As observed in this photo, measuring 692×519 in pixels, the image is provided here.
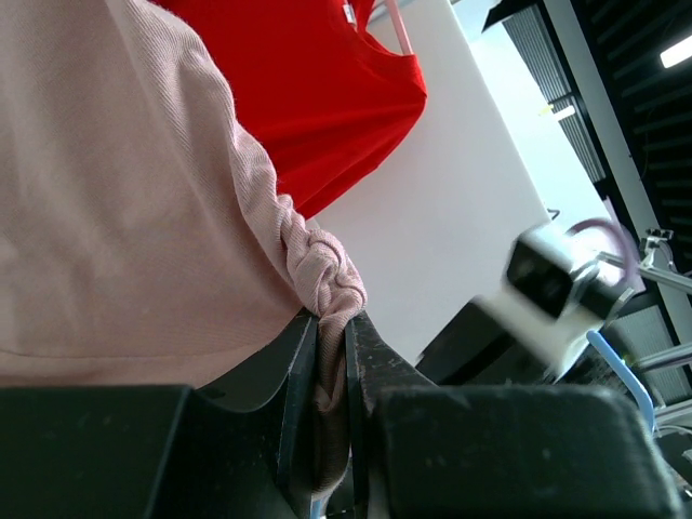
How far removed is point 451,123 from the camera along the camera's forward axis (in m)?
0.734

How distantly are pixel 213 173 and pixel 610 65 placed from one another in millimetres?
4074

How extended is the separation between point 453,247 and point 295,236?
671 millimetres

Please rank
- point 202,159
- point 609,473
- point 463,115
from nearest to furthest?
point 609,473, point 202,159, point 463,115

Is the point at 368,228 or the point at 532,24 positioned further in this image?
the point at 532,24

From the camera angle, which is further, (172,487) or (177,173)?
(177,173)

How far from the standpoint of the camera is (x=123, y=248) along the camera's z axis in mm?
161

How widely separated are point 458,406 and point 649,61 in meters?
3.795

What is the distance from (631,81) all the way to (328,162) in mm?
3580

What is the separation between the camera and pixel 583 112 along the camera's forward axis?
3.519 meters

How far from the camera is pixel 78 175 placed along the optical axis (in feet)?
0.527

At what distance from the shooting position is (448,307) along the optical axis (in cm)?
79.0

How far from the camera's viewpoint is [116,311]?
0.172 meters

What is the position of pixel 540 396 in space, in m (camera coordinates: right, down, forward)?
(0.015, 0.010, 0.033)

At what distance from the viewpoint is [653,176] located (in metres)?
3.446

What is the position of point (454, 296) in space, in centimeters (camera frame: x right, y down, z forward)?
(19.6, 5.8, 78.5)

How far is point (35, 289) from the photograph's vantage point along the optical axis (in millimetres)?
174

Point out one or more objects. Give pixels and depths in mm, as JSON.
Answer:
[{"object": "shirt", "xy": [130, 215], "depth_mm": 159}]
